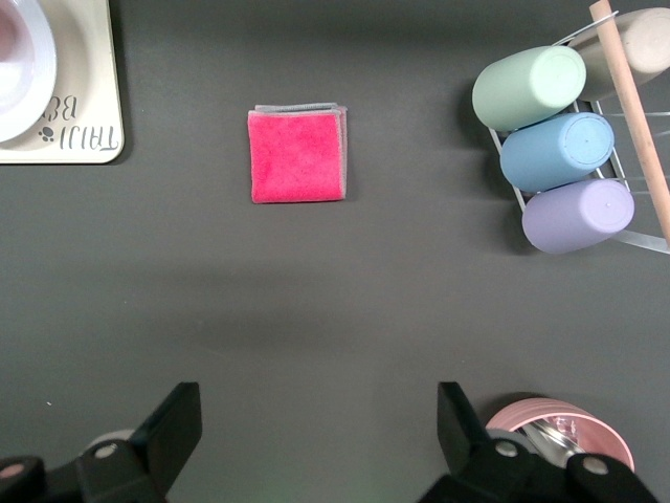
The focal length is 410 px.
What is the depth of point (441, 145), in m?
0.519
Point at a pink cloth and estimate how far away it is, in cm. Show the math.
Pixel: (298, 146)
Edge pixels: (296, 106), (299, 201)
Span in the image = √((299 - 296)² + (201 - 106)²) = 95 px
True span ≈ 12.0 cm
Depth = focal length · true span / span in the image = 410 · 12.0 / 95 = 51.8 cm
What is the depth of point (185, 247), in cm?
56.1
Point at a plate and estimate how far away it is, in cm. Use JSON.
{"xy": [26, 37], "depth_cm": 50.9}
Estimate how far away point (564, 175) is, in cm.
39.5
